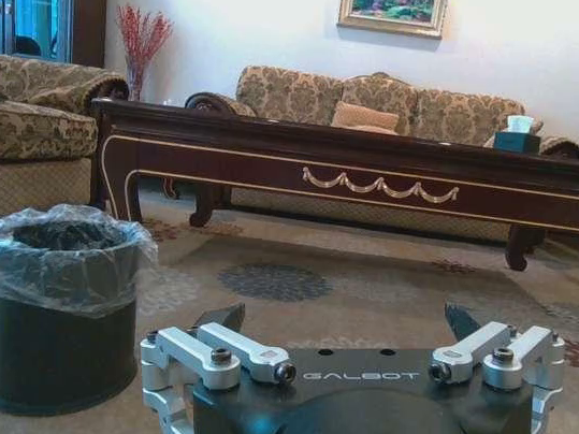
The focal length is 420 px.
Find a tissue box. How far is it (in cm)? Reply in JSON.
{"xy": [514, 142], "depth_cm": 152.4}
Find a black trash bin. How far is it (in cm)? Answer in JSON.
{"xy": [64, 263], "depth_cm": 60.4}
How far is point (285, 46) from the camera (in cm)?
324.8
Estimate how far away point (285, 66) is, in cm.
326.9
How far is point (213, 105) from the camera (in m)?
2.392
